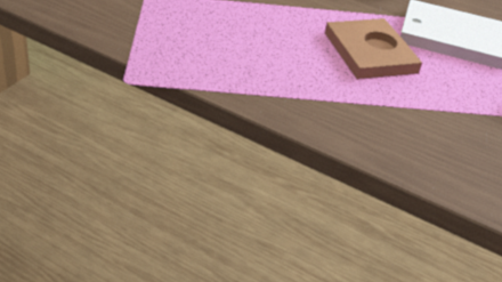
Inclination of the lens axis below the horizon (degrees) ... 41°
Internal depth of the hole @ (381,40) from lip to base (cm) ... 1.3 cm
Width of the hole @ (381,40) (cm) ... 4.4 cm
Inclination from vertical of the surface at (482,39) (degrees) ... 90°
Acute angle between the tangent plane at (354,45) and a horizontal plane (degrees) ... 0°
